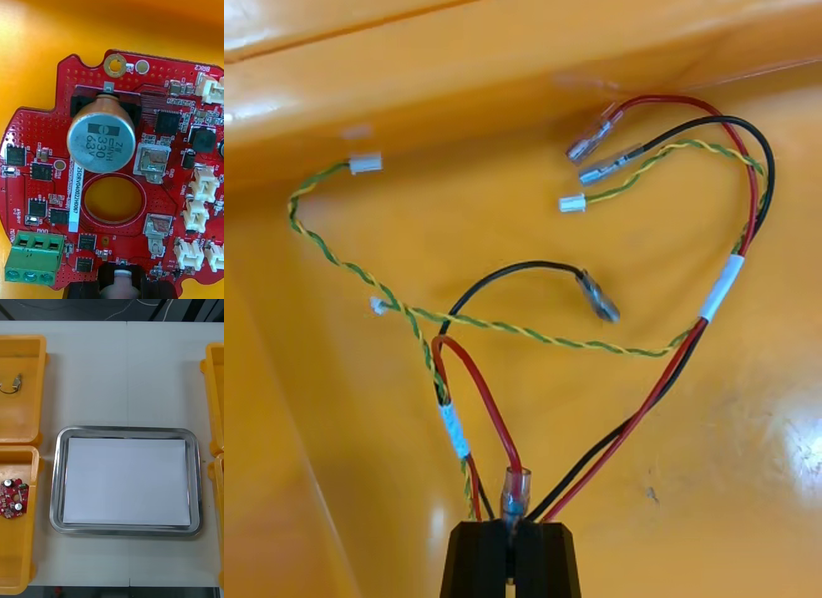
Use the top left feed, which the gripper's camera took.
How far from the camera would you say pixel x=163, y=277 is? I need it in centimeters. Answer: About 10.9cm.
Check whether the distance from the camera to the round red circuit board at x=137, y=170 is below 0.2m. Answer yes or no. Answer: yes
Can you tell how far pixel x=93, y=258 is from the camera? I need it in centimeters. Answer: That's 10.3cm.
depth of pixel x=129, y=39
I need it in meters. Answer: Pixel x=129, y=39 sits about 0.092m away.
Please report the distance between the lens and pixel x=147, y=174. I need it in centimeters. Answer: It's 9.7cm away.
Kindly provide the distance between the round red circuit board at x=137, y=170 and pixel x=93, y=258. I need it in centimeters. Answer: Just about 3.4cm.
